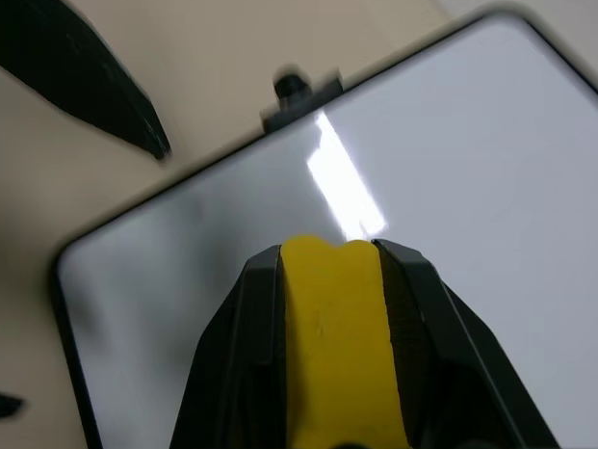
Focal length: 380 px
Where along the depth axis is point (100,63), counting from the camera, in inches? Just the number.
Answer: 3.8
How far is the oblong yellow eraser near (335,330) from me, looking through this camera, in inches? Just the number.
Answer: 3.3
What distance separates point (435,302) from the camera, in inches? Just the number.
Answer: 3.0
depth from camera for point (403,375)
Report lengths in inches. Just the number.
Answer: 3.0
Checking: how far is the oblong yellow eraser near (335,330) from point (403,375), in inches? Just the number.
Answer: 0.7
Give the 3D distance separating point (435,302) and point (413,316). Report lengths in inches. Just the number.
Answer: 0.2
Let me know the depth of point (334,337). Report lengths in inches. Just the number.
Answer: 3.3
